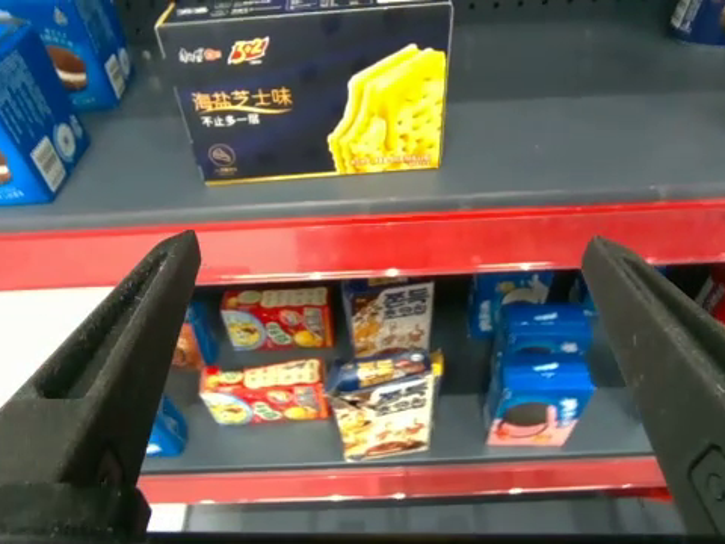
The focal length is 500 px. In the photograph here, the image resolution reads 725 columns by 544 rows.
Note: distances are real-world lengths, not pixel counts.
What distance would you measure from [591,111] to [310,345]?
0.449 metres

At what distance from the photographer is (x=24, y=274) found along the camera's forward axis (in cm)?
30.6

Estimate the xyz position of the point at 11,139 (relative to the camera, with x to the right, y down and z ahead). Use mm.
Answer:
(-206, -78, 285)

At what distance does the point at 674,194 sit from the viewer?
0.990 feet

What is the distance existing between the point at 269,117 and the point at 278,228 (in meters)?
0.067

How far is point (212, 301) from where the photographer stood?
666 mm

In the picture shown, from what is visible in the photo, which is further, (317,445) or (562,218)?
(317,445)

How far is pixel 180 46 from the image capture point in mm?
264

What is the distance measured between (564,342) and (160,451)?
1.600 feet

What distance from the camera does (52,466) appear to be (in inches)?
2.61

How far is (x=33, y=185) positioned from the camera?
30.5 cm

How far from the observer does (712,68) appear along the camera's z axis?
0.411m

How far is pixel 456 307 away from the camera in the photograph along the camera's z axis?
0.738 meters

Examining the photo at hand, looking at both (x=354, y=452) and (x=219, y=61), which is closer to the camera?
(x=219, y=61)

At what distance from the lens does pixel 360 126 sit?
0.994 ft

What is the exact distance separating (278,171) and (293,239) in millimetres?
53

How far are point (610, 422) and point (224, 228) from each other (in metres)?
0.575

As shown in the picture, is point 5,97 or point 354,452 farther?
point 354,452

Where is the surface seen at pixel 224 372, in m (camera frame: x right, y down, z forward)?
(-0.164, 0.120, 0.585)

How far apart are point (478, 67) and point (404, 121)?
0.536 feet

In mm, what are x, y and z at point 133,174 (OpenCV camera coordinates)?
(-156, -66, 335)
